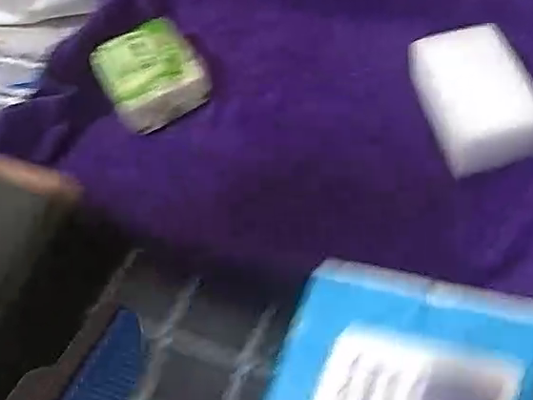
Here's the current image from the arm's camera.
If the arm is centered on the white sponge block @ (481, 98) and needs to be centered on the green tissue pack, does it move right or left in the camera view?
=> Left
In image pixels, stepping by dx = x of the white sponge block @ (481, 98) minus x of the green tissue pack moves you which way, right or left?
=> Right
